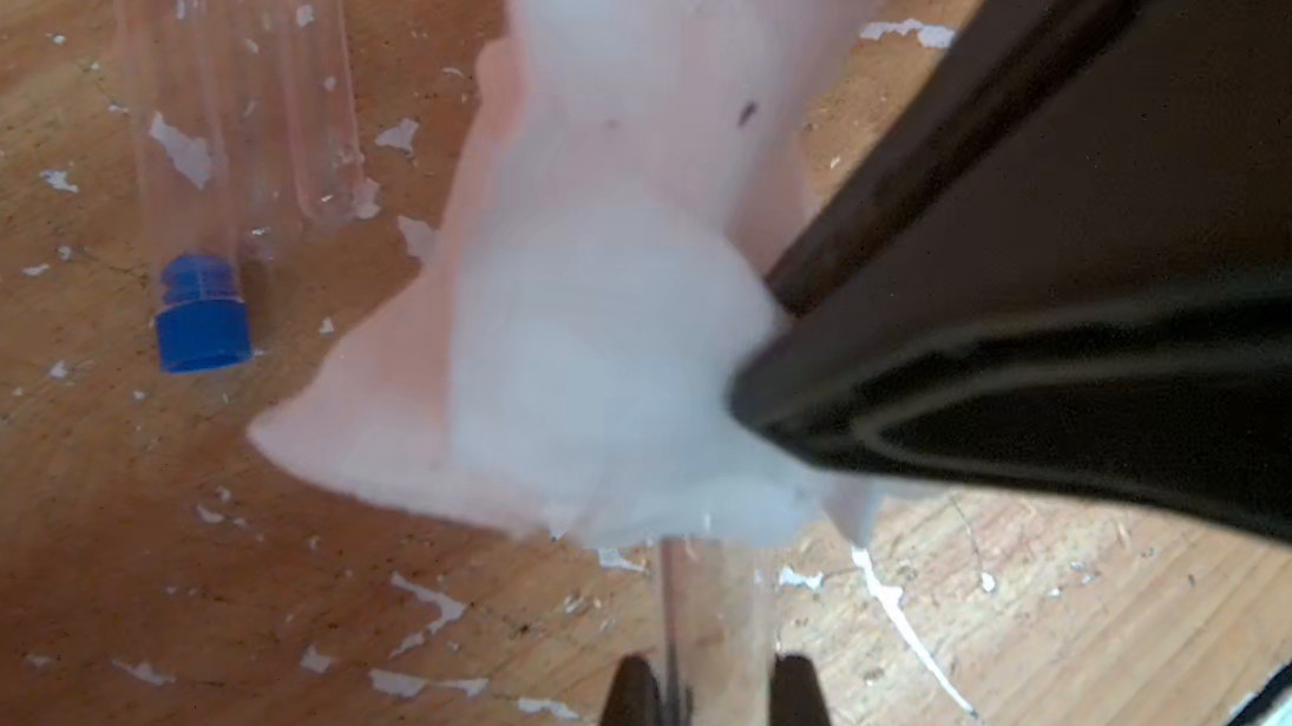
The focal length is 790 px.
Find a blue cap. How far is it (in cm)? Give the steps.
Position in the image: (202, 311)
Endpoints: (192, 254), (207, 370)
Size in pixels = √((207 − 192)² + (370 − 254)²) = 117 px
Real size ≈ 2.3 cm
Distance = focal length × real size ÷ size in pixels = 790 × 2.3 ÷ 117 = 15.5 cm
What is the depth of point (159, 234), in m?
0.171
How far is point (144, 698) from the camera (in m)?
0.154
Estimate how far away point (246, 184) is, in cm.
17.5
